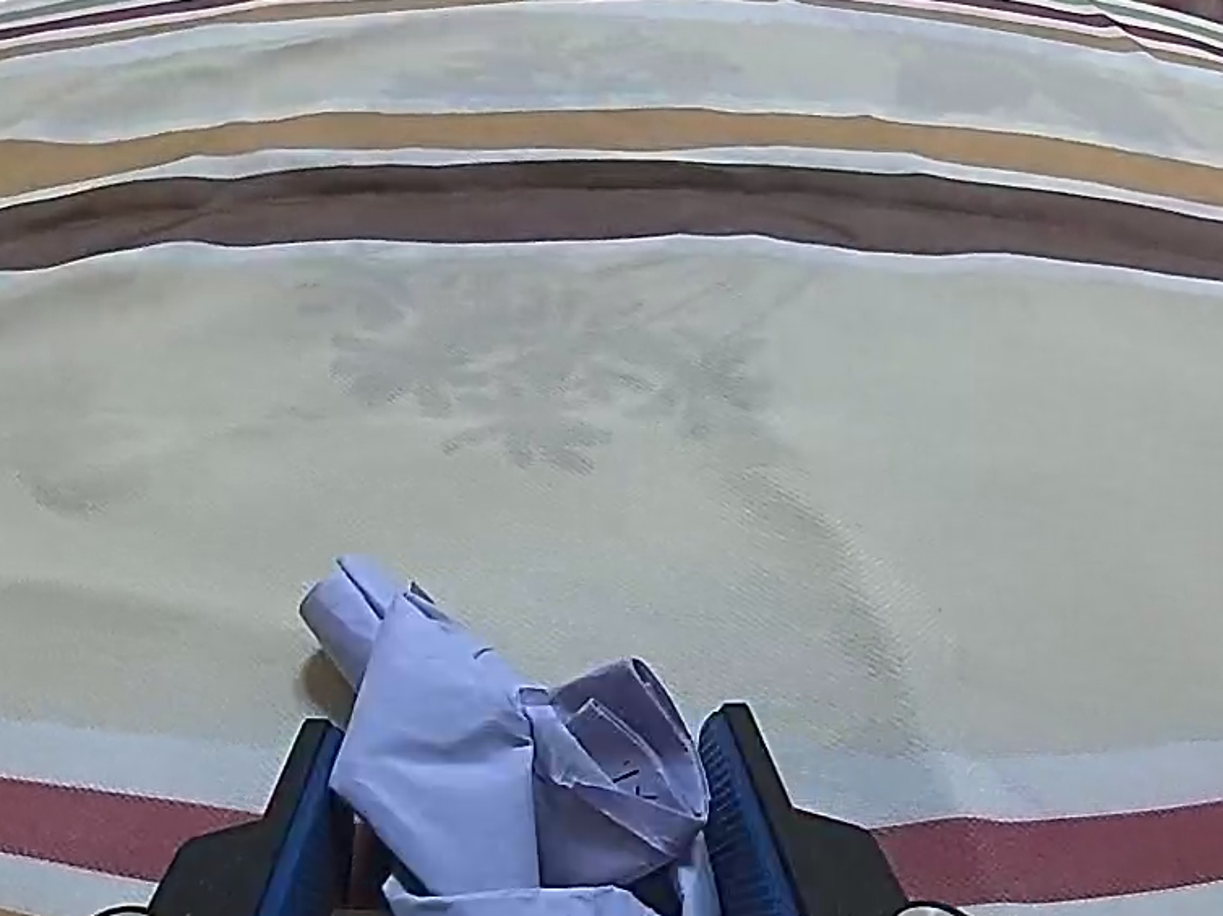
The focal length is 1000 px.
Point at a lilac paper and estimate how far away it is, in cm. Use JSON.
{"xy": [531, 811], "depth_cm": 10.4}
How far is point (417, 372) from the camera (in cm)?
17.4
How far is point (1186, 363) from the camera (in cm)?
17.0
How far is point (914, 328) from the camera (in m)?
0.18
